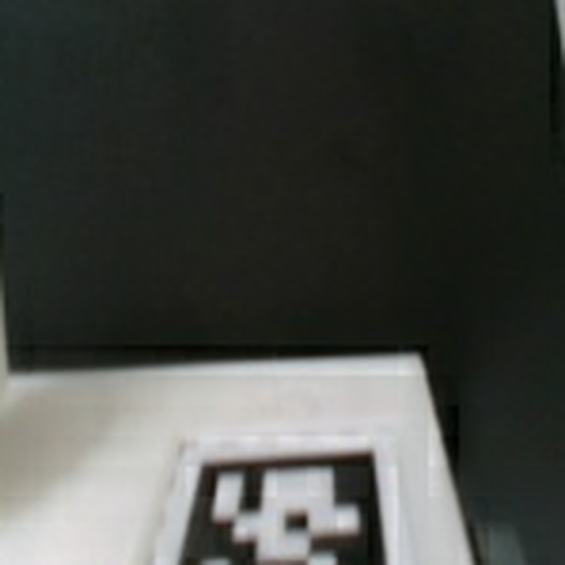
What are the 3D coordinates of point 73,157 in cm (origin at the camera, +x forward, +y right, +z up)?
(9.1, -3.0, 1.0)

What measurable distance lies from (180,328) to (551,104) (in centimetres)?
6.0

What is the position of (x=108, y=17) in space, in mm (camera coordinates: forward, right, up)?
(88, -25, 21)

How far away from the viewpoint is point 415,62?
0.087 m

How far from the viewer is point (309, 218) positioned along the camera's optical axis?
9.1cm

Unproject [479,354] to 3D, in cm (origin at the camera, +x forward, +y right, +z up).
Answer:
(9.2, 3.1, -0.6)

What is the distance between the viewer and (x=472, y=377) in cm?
9.3

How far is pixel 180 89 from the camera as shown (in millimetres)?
89

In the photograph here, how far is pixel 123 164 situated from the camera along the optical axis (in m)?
0.091

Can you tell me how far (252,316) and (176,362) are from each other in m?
0.012

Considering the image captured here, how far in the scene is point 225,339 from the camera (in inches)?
3.69

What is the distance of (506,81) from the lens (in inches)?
3.41

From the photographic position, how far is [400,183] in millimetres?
89

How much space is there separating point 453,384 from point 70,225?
6.0 centimetres

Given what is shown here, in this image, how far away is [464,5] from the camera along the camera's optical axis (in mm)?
86

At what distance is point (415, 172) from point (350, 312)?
1.6 centimetres

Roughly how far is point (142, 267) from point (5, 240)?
0.020m

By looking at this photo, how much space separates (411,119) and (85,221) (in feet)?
0.162
